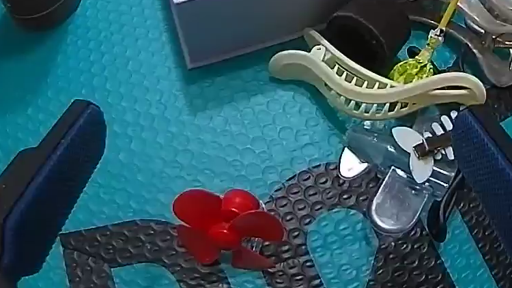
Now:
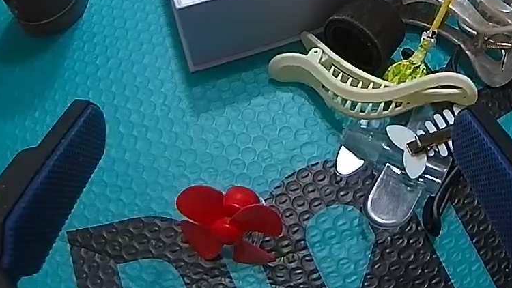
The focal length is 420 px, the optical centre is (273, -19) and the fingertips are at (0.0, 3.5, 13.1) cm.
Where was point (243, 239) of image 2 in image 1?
[241, 244]
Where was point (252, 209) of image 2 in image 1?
[251, 214]
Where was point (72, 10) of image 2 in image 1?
[65, 4]
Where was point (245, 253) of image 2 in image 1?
[243, 259]
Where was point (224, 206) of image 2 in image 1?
[223, 210]
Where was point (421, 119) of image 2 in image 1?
[427, 120]
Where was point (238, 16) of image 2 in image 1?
[238, 11]
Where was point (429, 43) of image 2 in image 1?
[437, 41]
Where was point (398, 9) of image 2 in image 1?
[404, 6]
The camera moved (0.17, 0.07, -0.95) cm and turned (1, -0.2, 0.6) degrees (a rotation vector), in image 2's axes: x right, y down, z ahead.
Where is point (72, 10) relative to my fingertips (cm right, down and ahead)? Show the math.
In image 1: (65, 4)
Lens distortion: too large to triangulate
Depth ≈ 25.6 cm
Right of the camera ≈ -13.4 cm
Down from the camera ≈ 1.9 cm
From the fingertips = (right, down, depth) - fingertips = (-13.4, 1.9, 25.6) - (0.0, 3.5, 13.1) = (-13.4, -1.6, 12.5) cm
Between the fingers? no
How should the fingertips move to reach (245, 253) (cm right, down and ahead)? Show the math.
In image 1: (243, 259)
Lens distortion: too large to triangulate
Depth ≈ 16.5 cm
Right of the camera ≈ -1.3 cm
Down from the camera ≈ 12.6 cm
From the fingertips = (right, down, depth) - fingertips = (-1.3, 12.6, 16.5) - (0.0, 3.5, 13.1) = (-1.3, 9.1, 3.4) cm
Between the fingers? no
